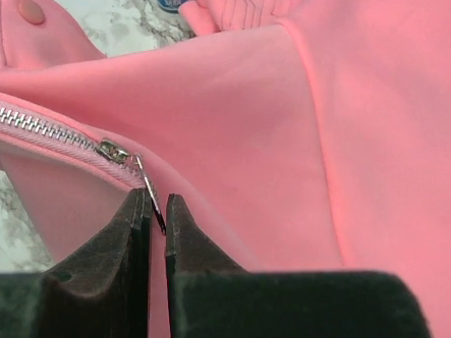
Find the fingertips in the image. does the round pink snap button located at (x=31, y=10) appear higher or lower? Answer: Higher.
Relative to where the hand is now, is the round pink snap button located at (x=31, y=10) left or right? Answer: Left.
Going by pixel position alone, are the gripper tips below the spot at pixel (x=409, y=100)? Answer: Yes.
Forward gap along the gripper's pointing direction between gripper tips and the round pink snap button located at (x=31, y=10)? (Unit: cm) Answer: Around 11.4 centimetres.
